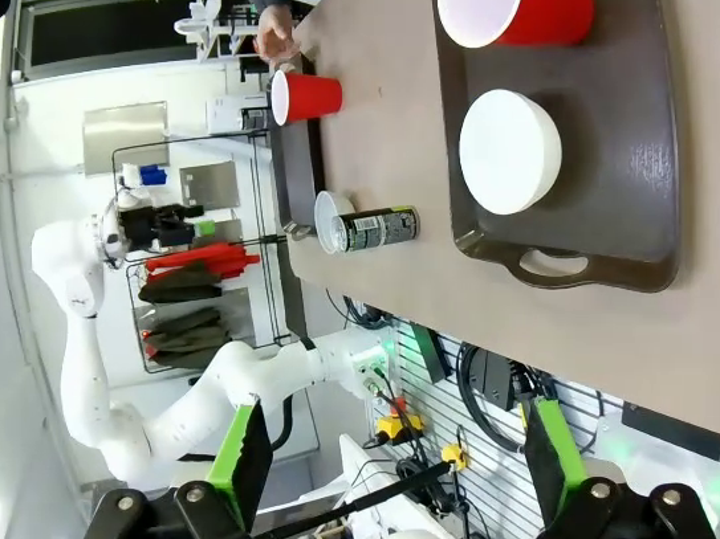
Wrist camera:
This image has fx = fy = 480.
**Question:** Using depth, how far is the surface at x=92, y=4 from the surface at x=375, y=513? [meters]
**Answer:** About 4.409 meters

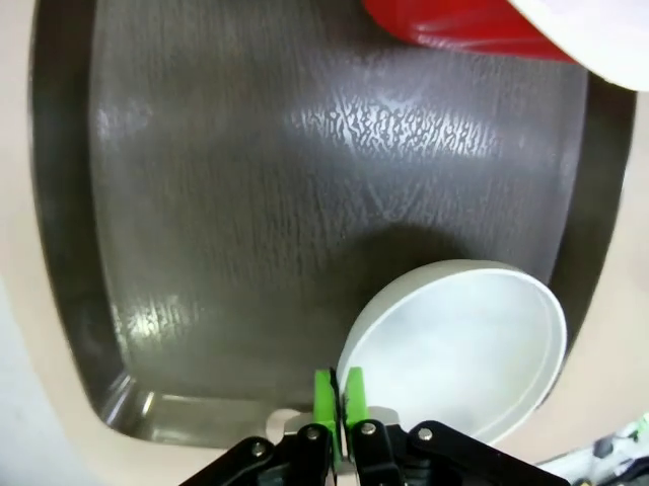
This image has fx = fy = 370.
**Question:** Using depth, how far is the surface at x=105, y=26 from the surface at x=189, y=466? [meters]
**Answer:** About 0.271 meters

